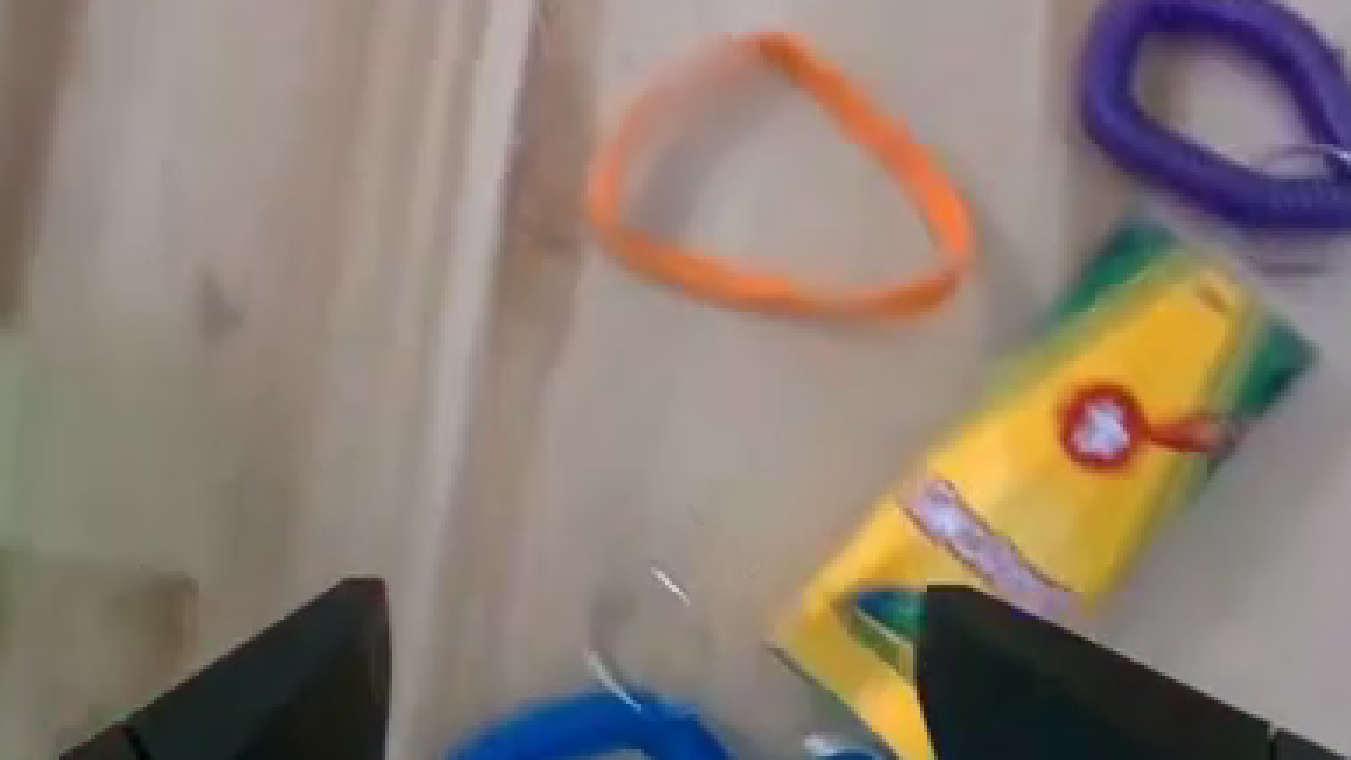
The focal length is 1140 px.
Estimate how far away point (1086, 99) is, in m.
0.21
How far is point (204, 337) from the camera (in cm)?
21.5
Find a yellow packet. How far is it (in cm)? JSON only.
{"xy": [1160, 362], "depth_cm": 19.0}
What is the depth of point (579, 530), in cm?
20.8
